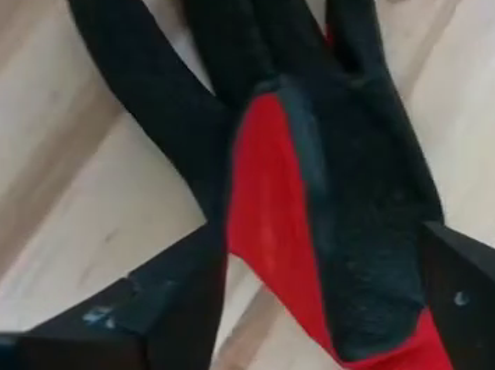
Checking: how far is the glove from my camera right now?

158 mm.

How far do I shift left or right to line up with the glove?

6 mm to the left, approximately.

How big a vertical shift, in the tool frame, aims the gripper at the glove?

7 mm up relative to the gripper axis.

